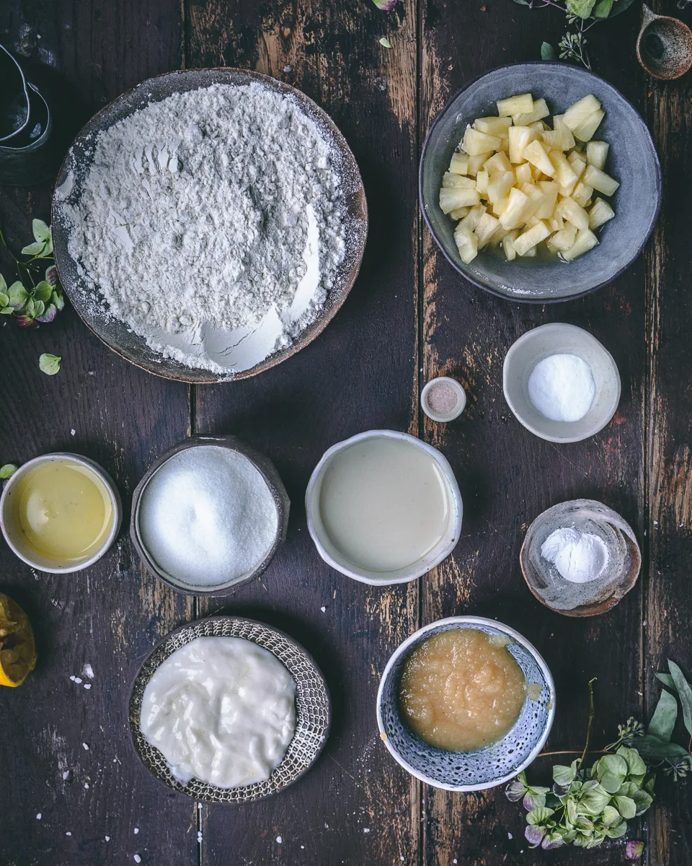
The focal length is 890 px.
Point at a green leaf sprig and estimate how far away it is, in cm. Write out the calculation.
Location: (584, 797)
Endpoints: (524, 830), (649, 771)
Size in the image = √((649 − 524)² + (830 − 771)²) = 138 px
True size ≈ 10.2 cm
Depth = focal length × true size / size in the image = 890 × 10.2 / 138 = 65.8 cm
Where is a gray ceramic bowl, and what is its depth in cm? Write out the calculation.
Location: (619, 164)
Endpoints: (477, 78), (614, 277)
Size in the image = √((614 − 477)² + (277 − 78)²) = 242 px
True size ≈ 17.3 cm
Depth = focal length × true size / size in the image = 890 × 17.3 / 242 = 63.6 cm
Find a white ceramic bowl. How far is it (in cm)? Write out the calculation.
Location: (486, 757)
Endpoints: (384, 743), (553, 693)
Size in the image = √((553 − 384)² + (743 − 693)²) = 176 px
True size ≈ 13.0 cm
Depth = focal length × true size / size in the image = 890 × 13.0 / 176 = 65.7 cm
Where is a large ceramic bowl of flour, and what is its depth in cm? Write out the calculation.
Location: (208, 224)
Endpoints: (83, 320), (336, 128)
Size in the image = √((336 − 83)² + (320 − 128)²) = 318 px
True size ≈ 22.5 cm
Depth = focal length × true size / size in the image = 890 × 22.5 / 318 = 63.0 cm
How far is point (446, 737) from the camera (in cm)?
67.4
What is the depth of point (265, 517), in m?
0.635
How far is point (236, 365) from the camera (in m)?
0.646
